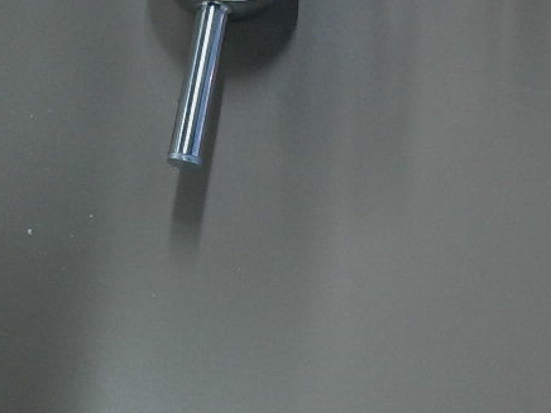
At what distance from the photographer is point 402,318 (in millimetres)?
369

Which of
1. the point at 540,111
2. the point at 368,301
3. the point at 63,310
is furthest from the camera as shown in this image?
the point at 540,111

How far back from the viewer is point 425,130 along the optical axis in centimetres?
38.1

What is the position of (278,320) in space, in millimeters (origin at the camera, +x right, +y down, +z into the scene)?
(2, 69, 359)

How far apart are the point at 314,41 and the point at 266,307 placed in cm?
17.3

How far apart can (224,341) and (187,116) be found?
0.451 feet

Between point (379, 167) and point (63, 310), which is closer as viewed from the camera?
point (63, 310)

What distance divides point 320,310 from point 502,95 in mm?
186

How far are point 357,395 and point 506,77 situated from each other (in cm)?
22.8

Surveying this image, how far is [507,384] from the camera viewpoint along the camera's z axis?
1.224 feet

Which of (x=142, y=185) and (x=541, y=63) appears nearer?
(x=142, y=185)

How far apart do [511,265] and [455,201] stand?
54mm

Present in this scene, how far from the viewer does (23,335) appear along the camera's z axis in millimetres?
339

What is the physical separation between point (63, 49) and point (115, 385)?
0.207 m

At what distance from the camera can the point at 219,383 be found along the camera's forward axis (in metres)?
0.351

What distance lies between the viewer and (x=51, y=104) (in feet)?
1.156

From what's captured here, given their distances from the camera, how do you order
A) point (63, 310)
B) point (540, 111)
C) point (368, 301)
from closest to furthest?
point (63, 310) < point (368, 301) < point (540, 111)

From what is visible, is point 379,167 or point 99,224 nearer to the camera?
point 99,224

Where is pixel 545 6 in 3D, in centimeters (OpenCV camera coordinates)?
(18.2, -13.5, 40.0)

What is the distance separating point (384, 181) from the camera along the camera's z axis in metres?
0.375

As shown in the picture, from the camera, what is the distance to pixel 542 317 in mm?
380

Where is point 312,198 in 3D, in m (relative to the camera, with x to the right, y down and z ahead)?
(0.023, -0.005, 0.368)

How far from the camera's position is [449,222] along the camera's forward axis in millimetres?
378
